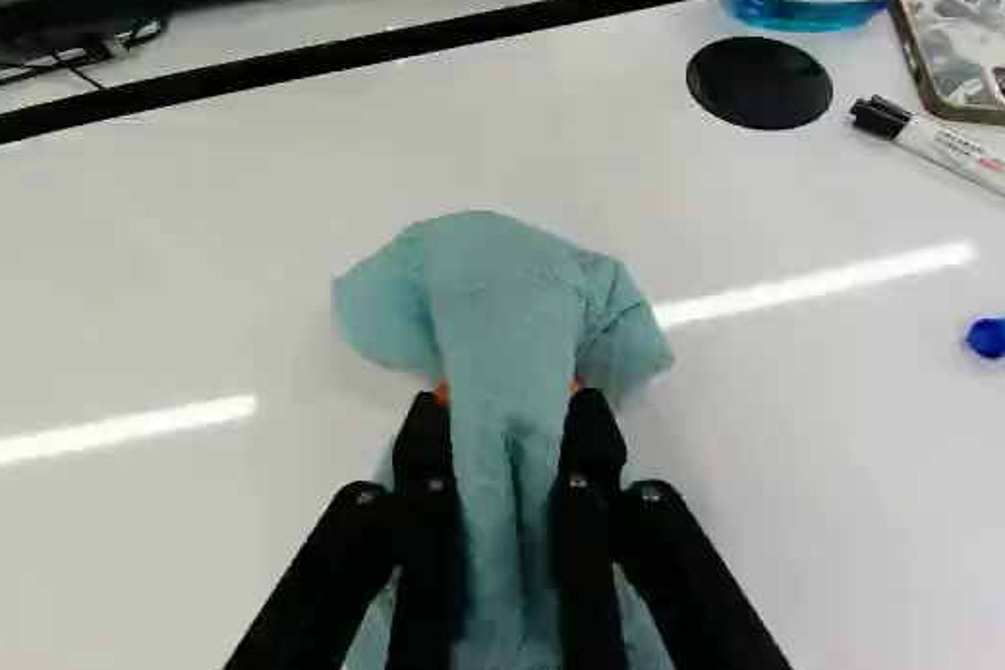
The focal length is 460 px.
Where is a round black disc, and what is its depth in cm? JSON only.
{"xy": [752, 82], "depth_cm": 29.3}
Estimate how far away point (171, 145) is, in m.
0.296
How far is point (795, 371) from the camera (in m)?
0.207
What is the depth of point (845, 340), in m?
0.212
